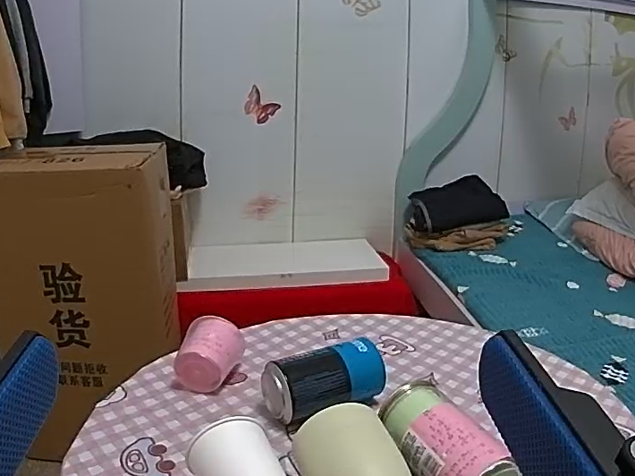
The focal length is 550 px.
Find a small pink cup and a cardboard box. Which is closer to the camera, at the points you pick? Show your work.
Small pink cup: at (210, 354), depth: about 56.0 cm
Cardboard box: at (71, 225), depth: about 118.3 cm
Comparison: 56.0 < 118.3
Closer: small pink cup
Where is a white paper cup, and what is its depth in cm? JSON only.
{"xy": [234, 463], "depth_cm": 37.7}
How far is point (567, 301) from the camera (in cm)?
132.4
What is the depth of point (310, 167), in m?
1.96
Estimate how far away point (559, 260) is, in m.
1.61
